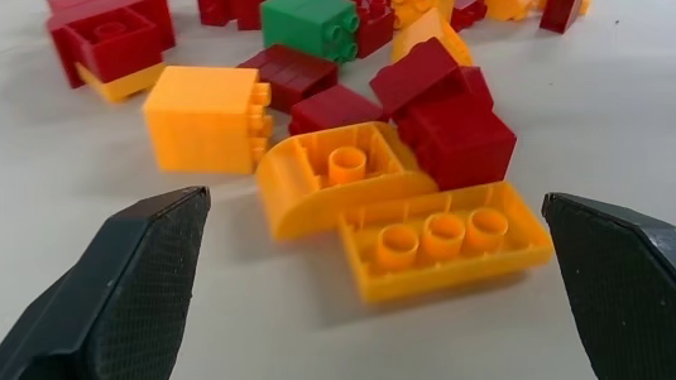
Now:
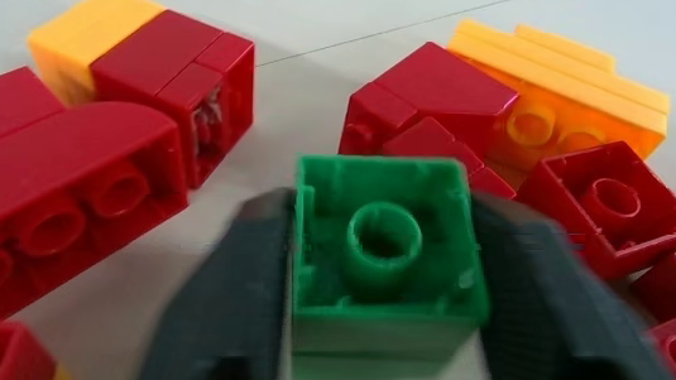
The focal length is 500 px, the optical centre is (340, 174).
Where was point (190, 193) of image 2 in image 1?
[183, 25]
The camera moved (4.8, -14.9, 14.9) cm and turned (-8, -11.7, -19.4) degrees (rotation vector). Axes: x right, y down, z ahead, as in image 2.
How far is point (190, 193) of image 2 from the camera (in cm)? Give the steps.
Same point in image 1: (183, 25)
Lens distortion: small
Corrected for the turn = (183, 25) rotated by (8, 11.7, 19.4) degrees = (353, -76)
Parallax in y = -76 − 193 = -269 px
Pixels from centre = -76 − 174 = -250 px
Depth = (focal length × move down − pixels from centre × move ahead) / parallax = (500 × (-14.9) − (-250) × 14.9) / (-269) = (-7450 − (-3725)) / (-269) = -3725 / (-269) = 13.8 cm
